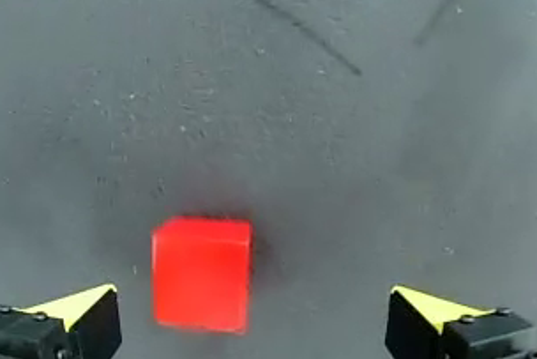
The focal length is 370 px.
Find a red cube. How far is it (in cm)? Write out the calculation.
Position in the image: (202, 255)
Endpoints: (152, 275), (248, 275)
Size in the image = 248 - 152 = 96 px
Physical size: about 3.0 cm
Depth = focal length * physical size / size in the image = 370 * 3.0 / 96 = 11.6 cm
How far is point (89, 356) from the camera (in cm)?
8.1
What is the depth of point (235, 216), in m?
0.137
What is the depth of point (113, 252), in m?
0.138
